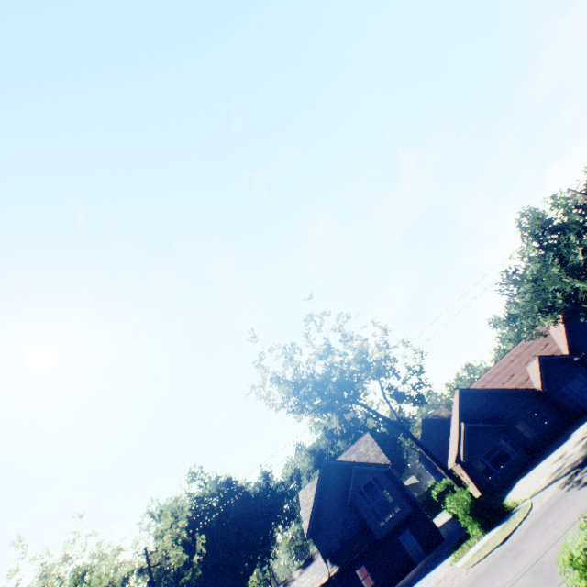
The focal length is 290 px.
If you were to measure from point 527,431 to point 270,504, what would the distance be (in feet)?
154

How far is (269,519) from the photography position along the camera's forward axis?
2231 inches

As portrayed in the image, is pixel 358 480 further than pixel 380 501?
No

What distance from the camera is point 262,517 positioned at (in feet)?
194

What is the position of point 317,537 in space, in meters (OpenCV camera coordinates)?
(2.39, 24.06, 28.89)

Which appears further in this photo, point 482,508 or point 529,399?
point 529,399

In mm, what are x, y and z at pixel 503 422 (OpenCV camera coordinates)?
(20541, 12575, 28641)

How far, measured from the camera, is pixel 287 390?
81.5ft

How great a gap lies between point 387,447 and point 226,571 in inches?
1440

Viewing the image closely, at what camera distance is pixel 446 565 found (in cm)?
1936

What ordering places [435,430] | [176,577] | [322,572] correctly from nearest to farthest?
[322,572]
[176,577]
[435,430]

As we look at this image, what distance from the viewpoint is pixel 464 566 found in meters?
16.3

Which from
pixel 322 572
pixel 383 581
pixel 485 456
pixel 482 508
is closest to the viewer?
pixel 482 508

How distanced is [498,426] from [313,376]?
18.9 meters

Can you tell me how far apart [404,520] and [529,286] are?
86.3 feet

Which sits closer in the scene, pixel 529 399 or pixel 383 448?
pixel 529 399

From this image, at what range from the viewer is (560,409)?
27.7 m

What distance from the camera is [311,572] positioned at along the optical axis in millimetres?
29031

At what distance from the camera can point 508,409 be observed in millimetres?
29047

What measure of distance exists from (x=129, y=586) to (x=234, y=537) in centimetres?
2732

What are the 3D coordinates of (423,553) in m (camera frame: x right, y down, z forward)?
(11.46, 22.95, 25.91)

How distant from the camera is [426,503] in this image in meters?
43.9

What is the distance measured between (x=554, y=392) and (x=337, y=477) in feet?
74.3
